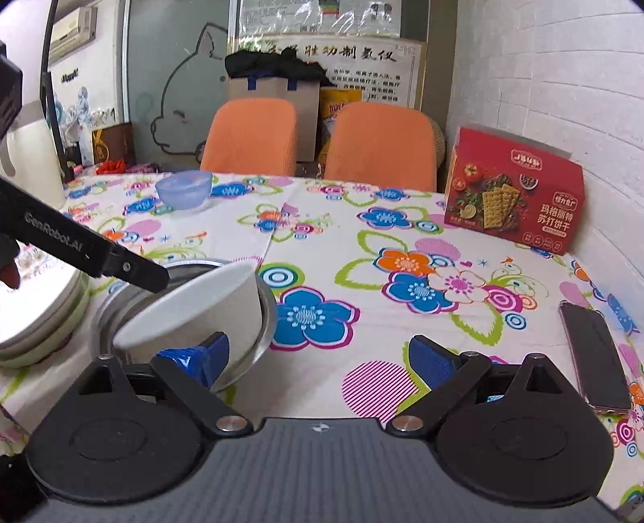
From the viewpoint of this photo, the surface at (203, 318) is 0.133 metres away.
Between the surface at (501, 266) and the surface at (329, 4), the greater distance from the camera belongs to the surface at (329, 4).
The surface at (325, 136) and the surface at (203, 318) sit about 1.264 metres from each other.
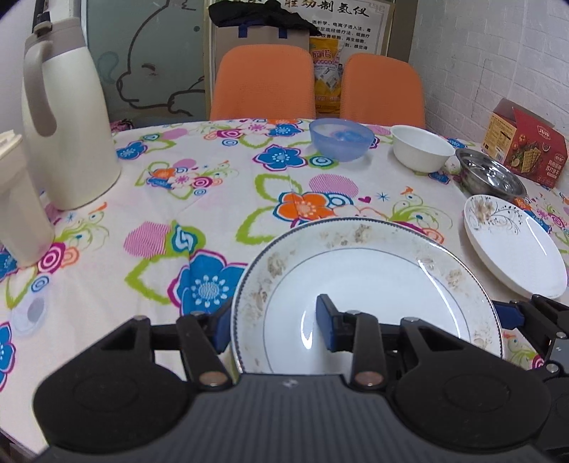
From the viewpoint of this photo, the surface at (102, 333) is 0.161 metres away.
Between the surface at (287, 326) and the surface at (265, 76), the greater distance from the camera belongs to the surface at (265, 76).
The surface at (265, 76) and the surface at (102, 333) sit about 0.890 metres from each other.
